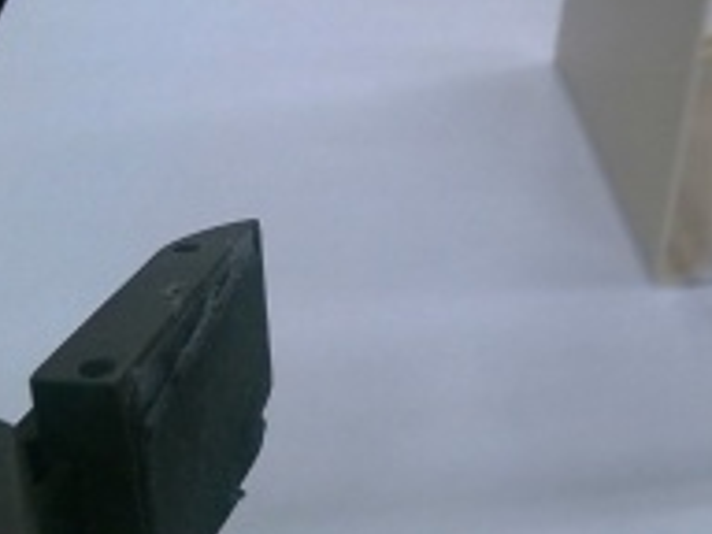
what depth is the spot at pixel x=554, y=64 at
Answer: About 32 cm from the camera.
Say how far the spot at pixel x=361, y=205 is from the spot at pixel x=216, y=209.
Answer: Straight line: 5 cm.
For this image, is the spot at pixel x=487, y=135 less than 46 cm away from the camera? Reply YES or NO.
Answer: YES
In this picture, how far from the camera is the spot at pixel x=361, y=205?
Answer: Around 26 cm.
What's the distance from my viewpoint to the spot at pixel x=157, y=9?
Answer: About 35 cm from the camera.
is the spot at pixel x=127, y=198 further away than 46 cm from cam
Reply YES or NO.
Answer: NO
